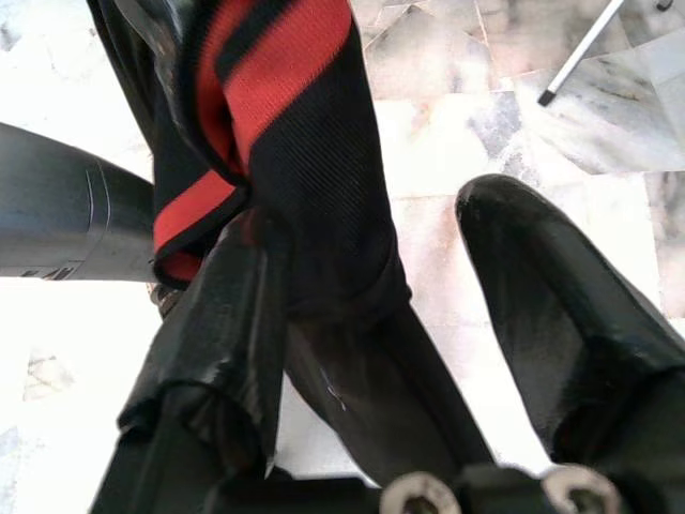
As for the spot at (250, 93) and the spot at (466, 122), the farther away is the spot at (466, 122).
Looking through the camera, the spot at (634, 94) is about 96 centimetres away.
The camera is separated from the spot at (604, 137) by 93 centimetres.
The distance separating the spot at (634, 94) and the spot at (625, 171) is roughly 21 centimetres.
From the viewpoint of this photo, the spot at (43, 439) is 81 centimetres away.
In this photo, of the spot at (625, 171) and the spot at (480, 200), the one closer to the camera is the spot at (480, 200).
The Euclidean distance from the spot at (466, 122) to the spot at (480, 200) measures 95 centimetres.
